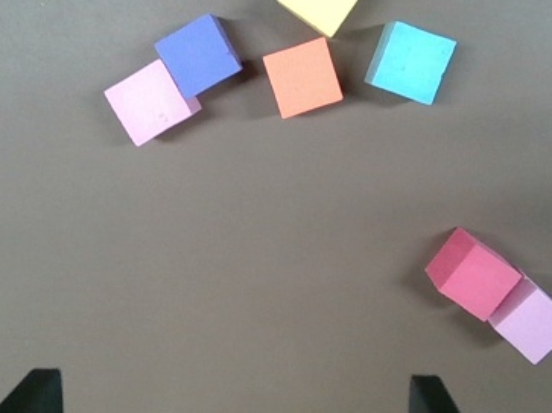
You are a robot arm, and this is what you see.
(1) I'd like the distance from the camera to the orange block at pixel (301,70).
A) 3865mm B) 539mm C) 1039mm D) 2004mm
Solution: B) 539mm
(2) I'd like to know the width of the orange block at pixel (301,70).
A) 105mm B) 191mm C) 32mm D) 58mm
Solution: D) 58mm
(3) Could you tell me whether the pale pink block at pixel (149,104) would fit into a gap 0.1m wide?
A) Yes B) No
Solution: A) Yes
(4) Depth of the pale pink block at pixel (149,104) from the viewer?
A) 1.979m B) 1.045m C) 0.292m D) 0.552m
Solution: D) 0.552m
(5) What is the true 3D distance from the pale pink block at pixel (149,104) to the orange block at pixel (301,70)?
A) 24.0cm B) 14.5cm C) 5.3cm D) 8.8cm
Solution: B) 14.5cm
